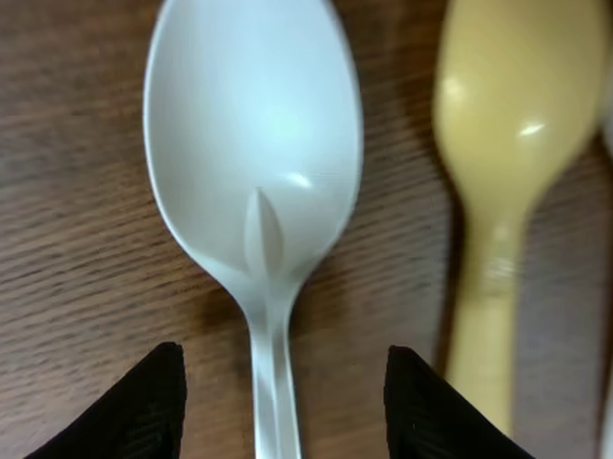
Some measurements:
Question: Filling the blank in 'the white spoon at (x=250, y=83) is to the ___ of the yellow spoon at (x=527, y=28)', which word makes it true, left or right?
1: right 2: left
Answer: 2

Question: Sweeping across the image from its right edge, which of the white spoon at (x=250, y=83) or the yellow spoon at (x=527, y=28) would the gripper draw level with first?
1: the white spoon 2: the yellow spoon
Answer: 2

